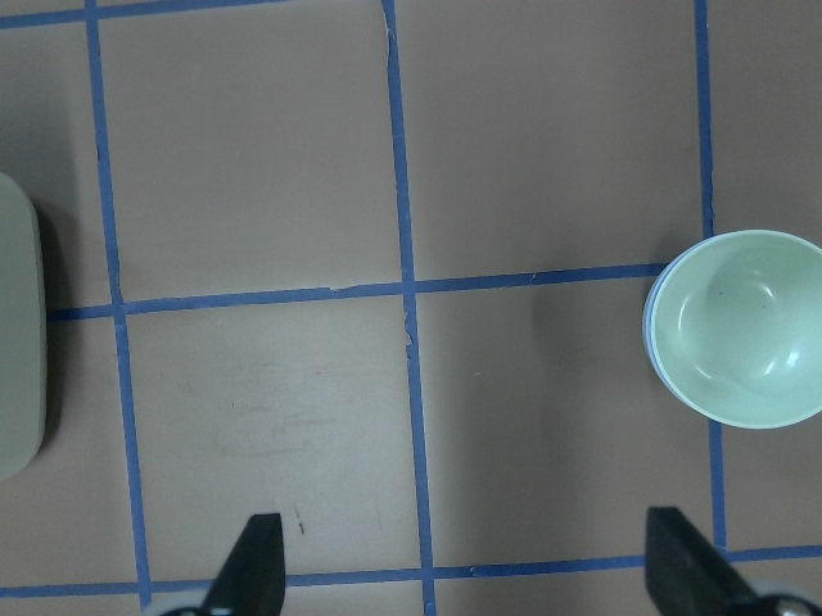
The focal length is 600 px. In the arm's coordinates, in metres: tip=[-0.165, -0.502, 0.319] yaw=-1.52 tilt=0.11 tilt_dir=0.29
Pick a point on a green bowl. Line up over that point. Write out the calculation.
Green bowl: at (732, 326)
Going straight down, the gripper lands at: (443, 376)
Gap right in the image ≈ 0.227 m
Gap up in the image ≈ 0.038 m
Image right, in the arm's axes = (cos(yaw), sin(yaw)) = (cos(-1.52), sin(-1.52)) = (0.051, -0.999)
Image up, in the arm's axes = (-sin(yaw), cos(yaw)) = (0.999, 0.051)
Move = gap right * image right + gap up * image up = 0.227 * (0.051, -0.999) + 0.038 * (0.999, 0.051) = (0.050, -0.225) m
New position = tip + move = (-0.165, -0.502) + (0.050, -0.225) = (-0.115, -0.727) m
Length of the move = sqrt(0.050^2 + (-0.225)^2) = 0.230 m
Already lined up (within 0.02 m)? 0.230 >= 0.02, so no
